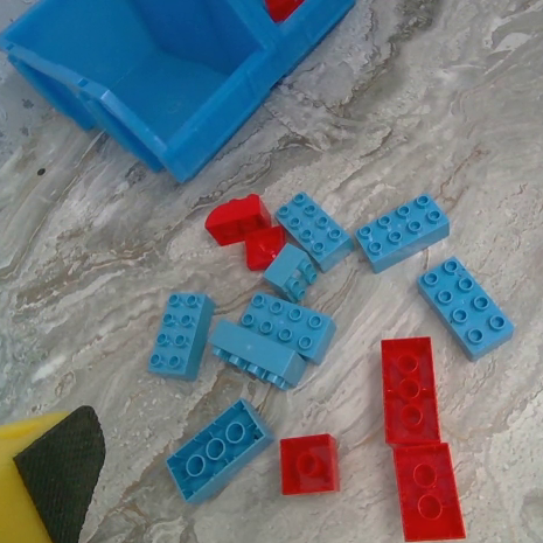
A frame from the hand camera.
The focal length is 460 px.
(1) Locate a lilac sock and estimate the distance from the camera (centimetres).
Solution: I can't spot any lilac sock.
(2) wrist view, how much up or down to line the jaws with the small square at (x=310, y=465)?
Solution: Approximately 15.5 cm down.
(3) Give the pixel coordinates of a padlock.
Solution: I don't see the padlock anywhere in the frame.
